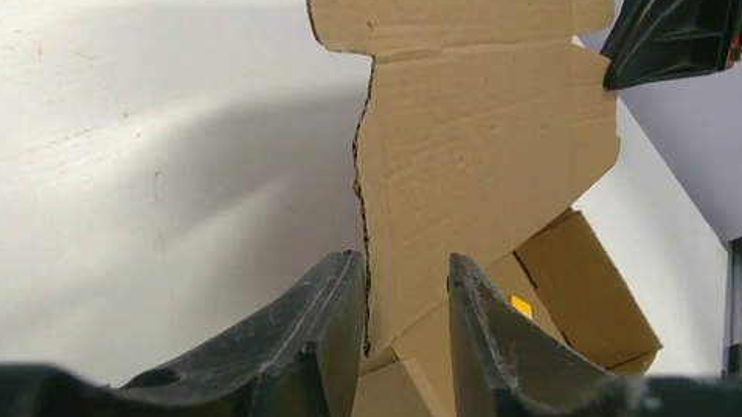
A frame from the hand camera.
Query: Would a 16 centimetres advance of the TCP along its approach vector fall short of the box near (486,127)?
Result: no
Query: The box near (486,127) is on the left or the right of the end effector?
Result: right
